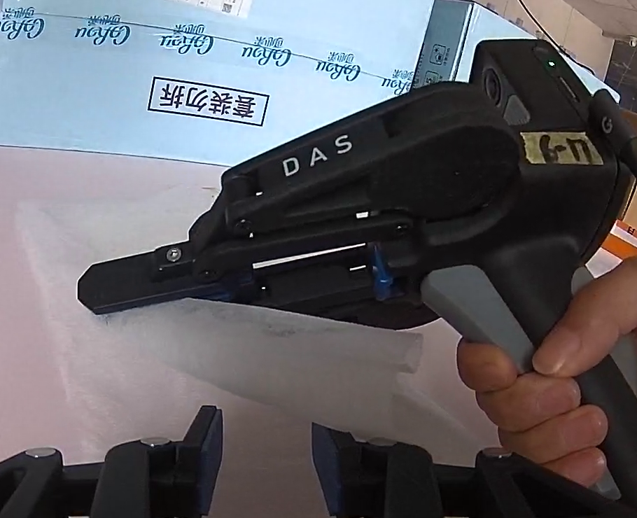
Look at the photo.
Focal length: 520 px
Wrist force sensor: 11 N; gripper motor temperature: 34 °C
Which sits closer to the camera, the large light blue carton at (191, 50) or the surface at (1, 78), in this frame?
The surface at (1, 78)

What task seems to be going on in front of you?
Handling thin white sheet material with a gripper

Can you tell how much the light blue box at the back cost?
No, the photo can't show that

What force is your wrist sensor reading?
11 N

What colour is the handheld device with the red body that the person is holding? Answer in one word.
Black

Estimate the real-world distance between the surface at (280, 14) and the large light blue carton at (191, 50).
4.1in

